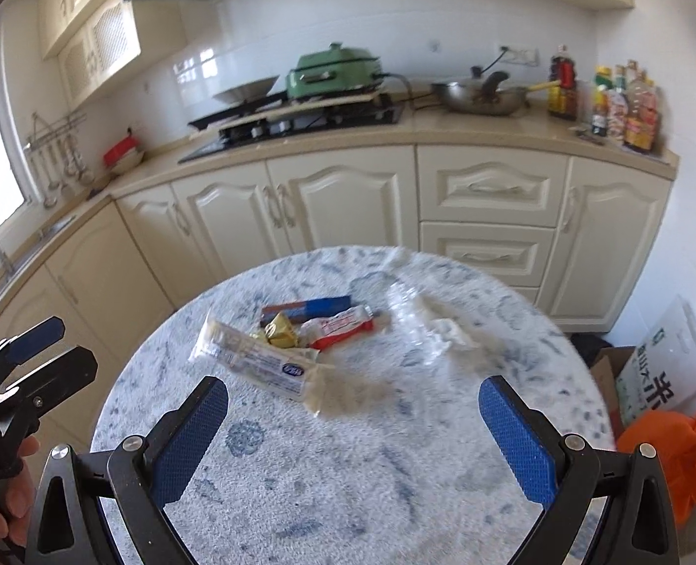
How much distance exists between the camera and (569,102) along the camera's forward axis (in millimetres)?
696

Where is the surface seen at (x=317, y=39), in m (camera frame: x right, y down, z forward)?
(-0.125, -0.991, 0.941)

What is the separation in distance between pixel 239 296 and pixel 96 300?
3.387 feet

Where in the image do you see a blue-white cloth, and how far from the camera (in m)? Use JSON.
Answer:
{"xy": [358, 484], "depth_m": 0.198}

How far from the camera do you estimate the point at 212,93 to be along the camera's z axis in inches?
45.81

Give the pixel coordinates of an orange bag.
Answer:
(673, 455)

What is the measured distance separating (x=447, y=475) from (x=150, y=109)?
1957 millimetres

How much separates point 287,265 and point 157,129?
1.596 metres

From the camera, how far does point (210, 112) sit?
4.058 ft

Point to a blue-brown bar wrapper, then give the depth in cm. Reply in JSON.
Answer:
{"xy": [309, 307], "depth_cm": 34.0}

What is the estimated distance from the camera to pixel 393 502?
7.16 inches

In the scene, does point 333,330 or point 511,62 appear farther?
point 511,62

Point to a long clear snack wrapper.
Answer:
(255, 356)

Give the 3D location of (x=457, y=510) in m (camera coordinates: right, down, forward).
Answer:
(0.080, 0.167, 0.166)

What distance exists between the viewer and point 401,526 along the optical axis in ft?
0.544

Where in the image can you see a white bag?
(663,376)

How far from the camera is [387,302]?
0.344m

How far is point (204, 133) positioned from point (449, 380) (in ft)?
3.420

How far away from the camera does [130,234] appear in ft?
3.582

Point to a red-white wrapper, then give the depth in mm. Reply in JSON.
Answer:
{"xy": [341, 329], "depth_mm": 310}

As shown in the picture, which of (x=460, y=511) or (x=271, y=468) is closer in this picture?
(x=460, y=511)

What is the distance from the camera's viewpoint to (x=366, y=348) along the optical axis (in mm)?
300

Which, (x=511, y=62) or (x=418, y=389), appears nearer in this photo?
(x=418, y=389)
